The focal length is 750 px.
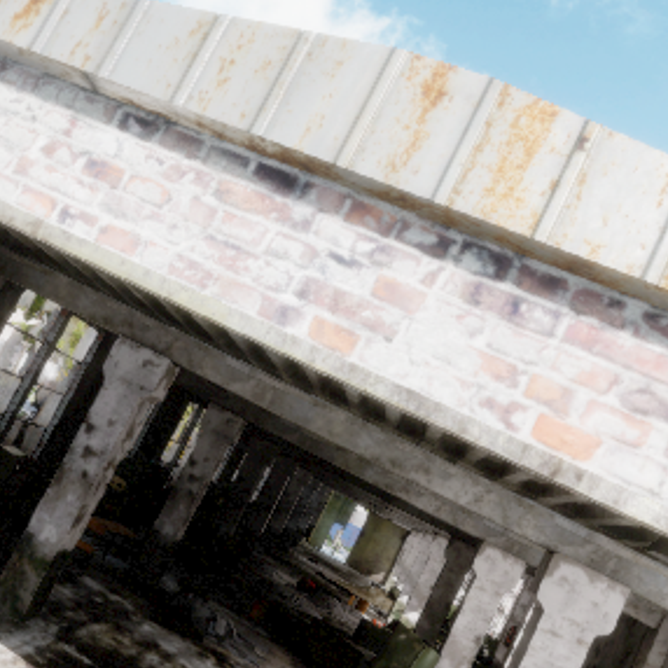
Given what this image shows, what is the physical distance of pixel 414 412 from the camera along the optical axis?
13.4 feet

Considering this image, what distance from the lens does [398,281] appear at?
427 centimetres

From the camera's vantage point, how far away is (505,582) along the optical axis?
48.4 feet

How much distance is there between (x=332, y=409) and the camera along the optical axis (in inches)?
377

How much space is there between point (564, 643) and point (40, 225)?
741cm

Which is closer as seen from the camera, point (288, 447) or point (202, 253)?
point (202, 253)

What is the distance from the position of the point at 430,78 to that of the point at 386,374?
5.41 feet

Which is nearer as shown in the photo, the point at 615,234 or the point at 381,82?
the point at 615,234

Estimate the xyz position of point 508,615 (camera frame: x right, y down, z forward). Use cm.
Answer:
(597, 1009, 2846)

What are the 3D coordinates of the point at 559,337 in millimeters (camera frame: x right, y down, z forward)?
(1122, 14, 4152)

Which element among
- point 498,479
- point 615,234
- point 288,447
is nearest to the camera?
point 615,234

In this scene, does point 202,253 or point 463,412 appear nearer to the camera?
point 463,412

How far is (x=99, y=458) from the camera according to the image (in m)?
9.57

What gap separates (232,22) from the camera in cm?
444

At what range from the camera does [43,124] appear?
4.64 metres

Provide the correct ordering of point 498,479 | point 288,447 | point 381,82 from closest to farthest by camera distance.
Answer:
point 381,82 → point 498,479 → point 288,447

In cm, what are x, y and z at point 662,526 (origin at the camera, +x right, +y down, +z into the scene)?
(151, 91, 390)

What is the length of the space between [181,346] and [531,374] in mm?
6601

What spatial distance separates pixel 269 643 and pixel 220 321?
1342 centimetres

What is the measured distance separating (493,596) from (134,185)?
12.4 m

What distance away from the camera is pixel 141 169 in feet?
14.8

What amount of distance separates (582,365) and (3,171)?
3.62 metres

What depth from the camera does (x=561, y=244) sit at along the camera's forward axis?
158 inches
